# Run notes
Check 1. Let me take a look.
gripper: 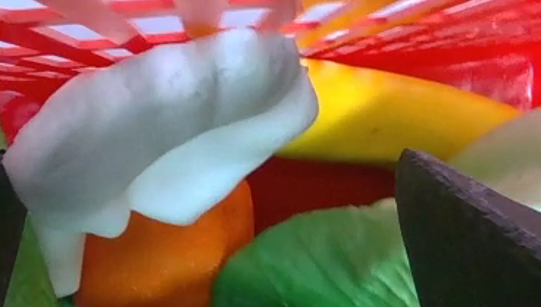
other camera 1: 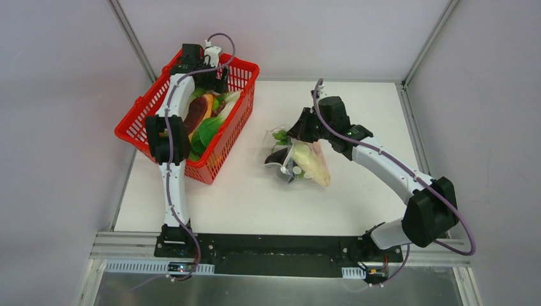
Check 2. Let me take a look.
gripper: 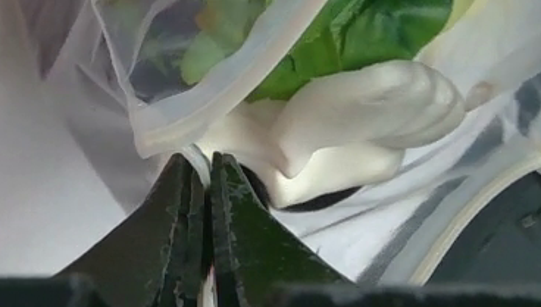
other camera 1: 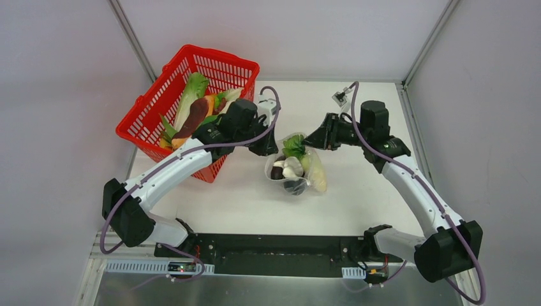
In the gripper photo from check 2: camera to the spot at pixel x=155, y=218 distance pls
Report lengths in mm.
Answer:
100
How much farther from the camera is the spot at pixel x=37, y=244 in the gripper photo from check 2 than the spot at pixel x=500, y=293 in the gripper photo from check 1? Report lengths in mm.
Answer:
224
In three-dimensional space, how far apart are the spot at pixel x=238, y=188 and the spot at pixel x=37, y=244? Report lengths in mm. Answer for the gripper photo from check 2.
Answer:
242
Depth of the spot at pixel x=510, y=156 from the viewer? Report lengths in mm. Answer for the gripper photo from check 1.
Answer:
170
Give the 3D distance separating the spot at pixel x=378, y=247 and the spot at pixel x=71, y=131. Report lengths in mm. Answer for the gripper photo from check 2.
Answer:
214
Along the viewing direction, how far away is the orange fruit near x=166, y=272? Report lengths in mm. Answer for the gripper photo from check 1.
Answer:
179
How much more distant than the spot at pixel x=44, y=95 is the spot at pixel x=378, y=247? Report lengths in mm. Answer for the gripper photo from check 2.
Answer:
114
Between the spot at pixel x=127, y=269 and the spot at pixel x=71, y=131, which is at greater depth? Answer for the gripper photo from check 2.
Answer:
spot at pixel x=71, y=131
